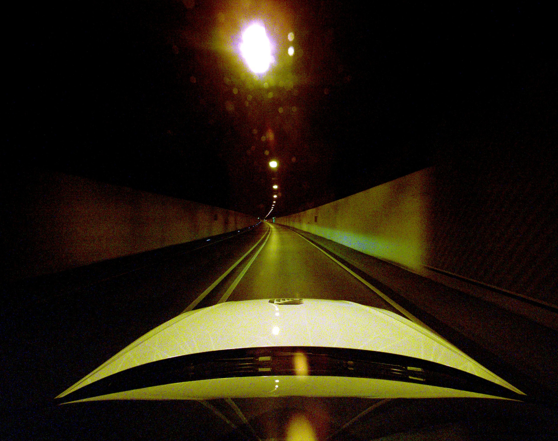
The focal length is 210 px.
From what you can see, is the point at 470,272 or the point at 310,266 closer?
the point at 470,272

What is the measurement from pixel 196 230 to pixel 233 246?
4.43 m

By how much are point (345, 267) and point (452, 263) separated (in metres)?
2.95

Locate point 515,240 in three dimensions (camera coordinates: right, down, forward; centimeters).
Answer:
(332, 31, 299)

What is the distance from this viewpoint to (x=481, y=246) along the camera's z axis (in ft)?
11.5

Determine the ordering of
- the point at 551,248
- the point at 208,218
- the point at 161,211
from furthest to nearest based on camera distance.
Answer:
the point at 208,218 → the point at 161,211 → the point at 551,248

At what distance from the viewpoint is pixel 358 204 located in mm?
9347

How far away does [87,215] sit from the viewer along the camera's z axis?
6.60m

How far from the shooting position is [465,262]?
12.5ft

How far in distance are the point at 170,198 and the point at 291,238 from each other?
9544 mm

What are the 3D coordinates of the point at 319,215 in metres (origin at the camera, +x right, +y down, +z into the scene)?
(3.24, -0.36, 18.52)

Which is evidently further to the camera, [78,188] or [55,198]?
[78,188]

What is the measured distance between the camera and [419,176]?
5.26m

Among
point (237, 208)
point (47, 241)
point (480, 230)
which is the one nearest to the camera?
point (480, 230)

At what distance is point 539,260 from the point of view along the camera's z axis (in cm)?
270

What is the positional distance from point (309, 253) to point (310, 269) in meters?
3.19

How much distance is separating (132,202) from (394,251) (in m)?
9.97

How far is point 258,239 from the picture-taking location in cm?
1677

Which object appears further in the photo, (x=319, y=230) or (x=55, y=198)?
(x=319, y=230)

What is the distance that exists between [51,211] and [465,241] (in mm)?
9646

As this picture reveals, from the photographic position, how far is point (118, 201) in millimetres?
7850

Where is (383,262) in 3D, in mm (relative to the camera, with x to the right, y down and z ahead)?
(3256, 1381, 6728)

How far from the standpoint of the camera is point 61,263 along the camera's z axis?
5.84 m
